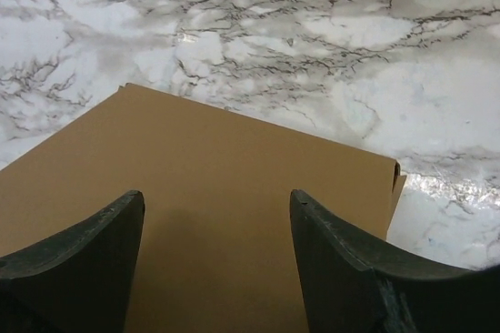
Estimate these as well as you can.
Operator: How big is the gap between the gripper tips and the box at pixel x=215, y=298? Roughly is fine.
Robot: 41 mm
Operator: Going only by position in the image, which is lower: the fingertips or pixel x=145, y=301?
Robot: pixel x=145, y=301
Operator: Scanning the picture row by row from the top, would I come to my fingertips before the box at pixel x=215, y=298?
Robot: yes
